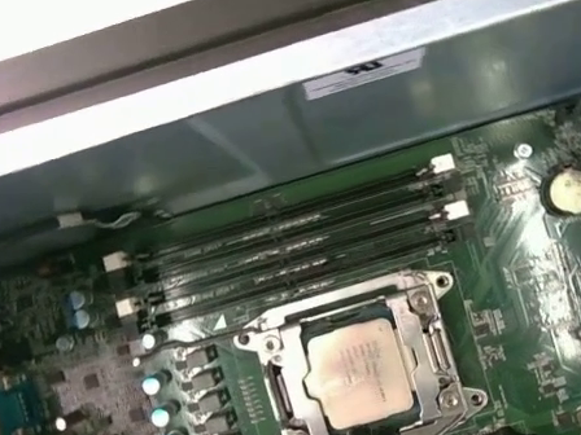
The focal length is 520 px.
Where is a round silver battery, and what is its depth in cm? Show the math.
Location: (568, 190)
Edge pixels: (571, 168), (571, 214)
Span in pixels = 214 - 168 = 46 px
Real span ≈ 2.0 cm
Depth = focal length × real span / span in pixels = 520 × 2.0 / 46 = 22.6 cm
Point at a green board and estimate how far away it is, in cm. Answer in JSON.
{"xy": [538, 306], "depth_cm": 23.3}
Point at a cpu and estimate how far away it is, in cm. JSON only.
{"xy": [357, 374], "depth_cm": 22.6}
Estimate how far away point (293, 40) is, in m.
0.086
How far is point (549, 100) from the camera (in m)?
0.223
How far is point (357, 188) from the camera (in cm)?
23.2
